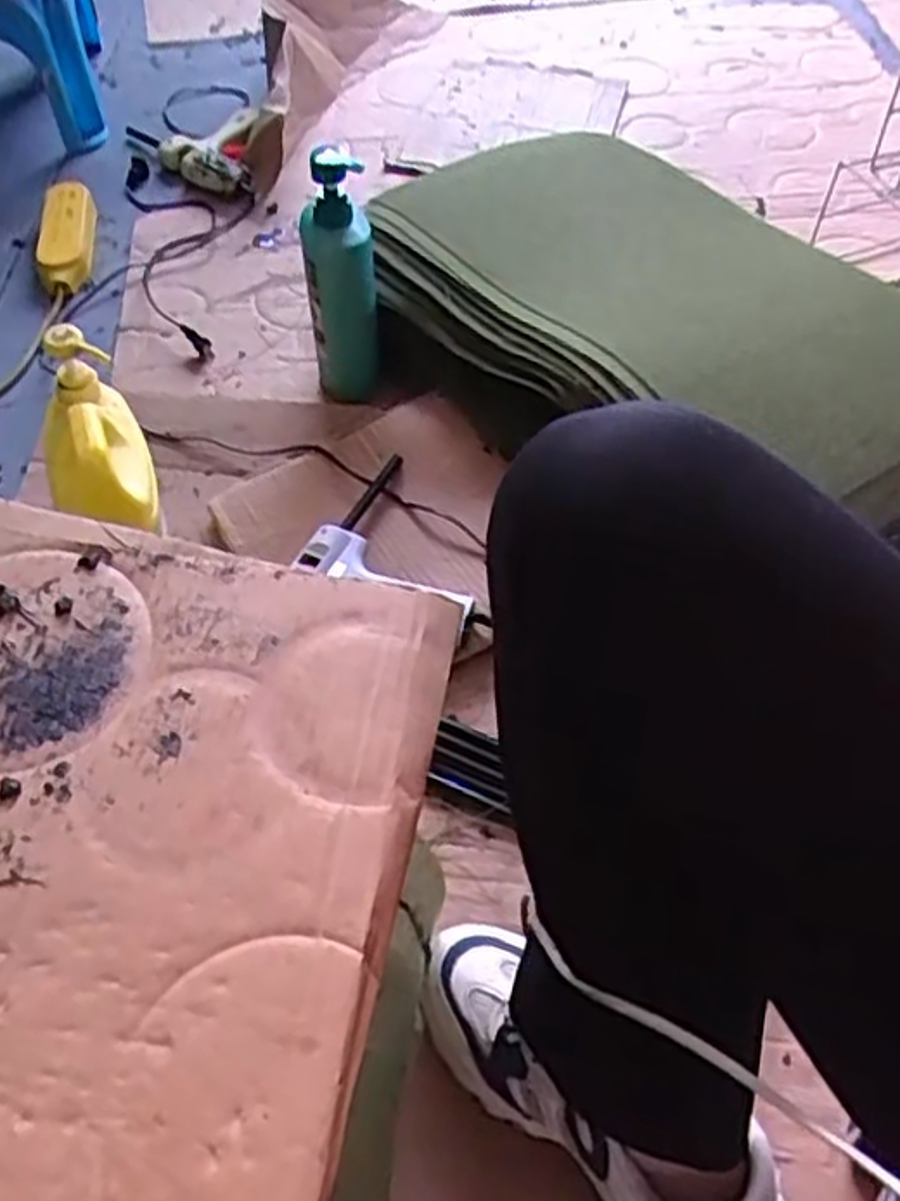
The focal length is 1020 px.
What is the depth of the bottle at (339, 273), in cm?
99.1
